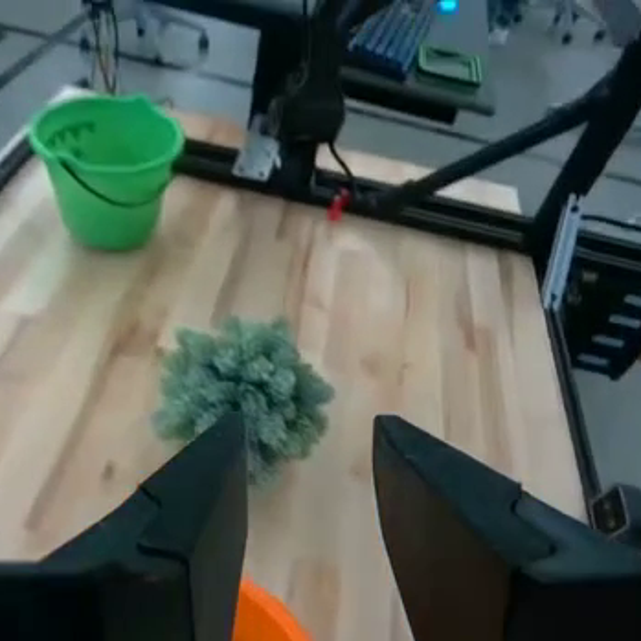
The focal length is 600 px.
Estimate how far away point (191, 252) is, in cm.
74.4
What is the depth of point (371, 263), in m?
0.780
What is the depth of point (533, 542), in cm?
6.2
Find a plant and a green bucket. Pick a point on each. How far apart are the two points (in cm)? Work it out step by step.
Plant: at (236, 370), depth ≈ 46.1 cm
Green bucket: at (103, 138), depth ≈ 73.6 cm
Gap across the image ≈ 32.3 cm
Depth gap = 73.6 − 46.1 = 27.5 cm
Straight-line distance = √(gap across the image² + depth gap²) = √(32.3² + 27.5²) = 42.4 cm
